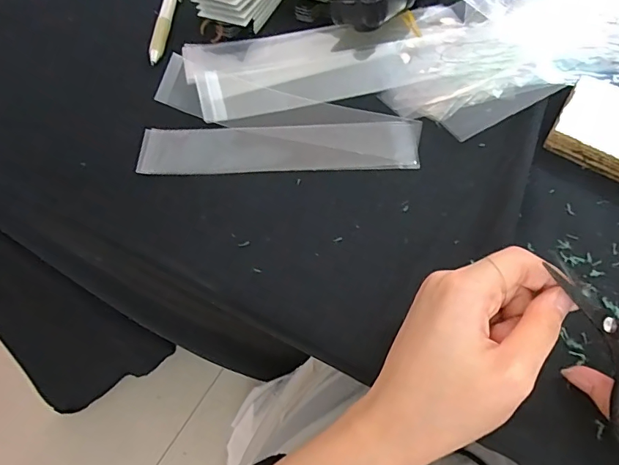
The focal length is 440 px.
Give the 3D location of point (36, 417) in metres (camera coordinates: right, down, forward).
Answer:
(-0.535, 0.365, 0.917)

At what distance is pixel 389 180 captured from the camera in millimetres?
302

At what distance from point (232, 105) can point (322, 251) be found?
14.1cm

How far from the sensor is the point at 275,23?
0.404 metres

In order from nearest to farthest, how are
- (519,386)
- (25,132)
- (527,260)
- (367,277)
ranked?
1. (519,386)
2. (527,260)
3. (367,277)
4. (25,132)

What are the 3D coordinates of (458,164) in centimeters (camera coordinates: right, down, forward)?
(10.4, -4.7, 30.0)

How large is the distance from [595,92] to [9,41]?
1.836 ft

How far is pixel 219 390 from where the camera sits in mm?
973

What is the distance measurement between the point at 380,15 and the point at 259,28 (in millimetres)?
115

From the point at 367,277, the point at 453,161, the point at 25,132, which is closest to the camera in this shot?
the point at 367,277

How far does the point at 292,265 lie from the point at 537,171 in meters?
0.176

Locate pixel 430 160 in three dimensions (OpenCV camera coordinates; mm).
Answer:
(85, -50, 306)

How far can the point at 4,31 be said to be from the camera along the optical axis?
47.9 centimetres

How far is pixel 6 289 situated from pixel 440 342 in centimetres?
75.3

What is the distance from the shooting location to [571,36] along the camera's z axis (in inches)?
13.74

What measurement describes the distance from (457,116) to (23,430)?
100.9cm

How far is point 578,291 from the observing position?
0.663ft

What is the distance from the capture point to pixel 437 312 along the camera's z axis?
0.193 m

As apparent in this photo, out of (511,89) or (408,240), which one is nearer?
(408,240)

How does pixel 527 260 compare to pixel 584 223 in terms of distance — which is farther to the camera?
pixel 584 223

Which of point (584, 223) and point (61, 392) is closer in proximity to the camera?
point (584, 223)

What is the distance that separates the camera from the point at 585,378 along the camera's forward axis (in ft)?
0.709

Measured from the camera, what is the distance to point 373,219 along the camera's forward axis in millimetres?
286
